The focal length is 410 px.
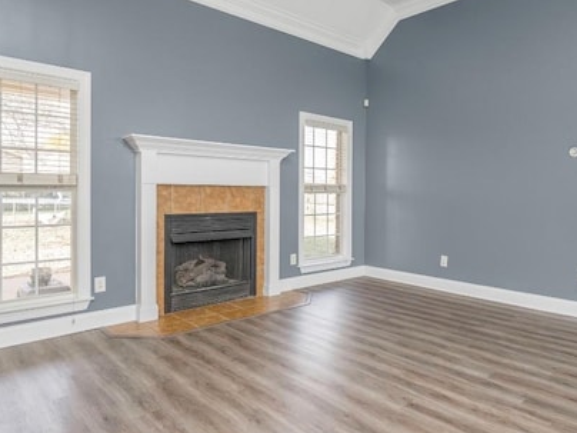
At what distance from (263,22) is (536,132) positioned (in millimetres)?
3219

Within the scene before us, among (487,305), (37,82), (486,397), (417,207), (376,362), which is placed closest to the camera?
(486,397)

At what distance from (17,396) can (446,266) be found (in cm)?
411

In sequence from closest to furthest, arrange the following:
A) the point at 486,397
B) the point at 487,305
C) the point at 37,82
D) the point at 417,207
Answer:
the point at 486,397 < the point at 37,82 < the point at 487,305 < the point at 417,207

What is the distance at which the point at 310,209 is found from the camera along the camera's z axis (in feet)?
17.6

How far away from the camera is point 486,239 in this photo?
174 inches

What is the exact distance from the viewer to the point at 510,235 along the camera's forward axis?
166 inches

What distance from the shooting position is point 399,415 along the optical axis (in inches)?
85.4

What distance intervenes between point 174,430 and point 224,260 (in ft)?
8.58

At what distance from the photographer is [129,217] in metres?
3.91

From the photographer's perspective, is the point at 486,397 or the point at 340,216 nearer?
the point at 486,397

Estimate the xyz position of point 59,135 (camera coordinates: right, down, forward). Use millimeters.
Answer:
(-1846, -671, 3573)

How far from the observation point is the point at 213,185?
14.2 feet

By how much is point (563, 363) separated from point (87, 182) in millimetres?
3943

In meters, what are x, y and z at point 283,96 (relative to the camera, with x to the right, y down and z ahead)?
(-0.04, -1.45, 4.94)

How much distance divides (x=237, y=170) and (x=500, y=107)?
2.95 m

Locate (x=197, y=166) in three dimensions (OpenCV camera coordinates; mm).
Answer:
(-879, -502, 4203)

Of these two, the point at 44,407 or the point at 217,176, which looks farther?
the point at 217,176

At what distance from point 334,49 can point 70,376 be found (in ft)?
15.0

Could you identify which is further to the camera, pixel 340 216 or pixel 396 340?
pixel 340 216

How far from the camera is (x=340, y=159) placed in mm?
5654

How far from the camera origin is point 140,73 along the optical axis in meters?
3.91

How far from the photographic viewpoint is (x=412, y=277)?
517cm
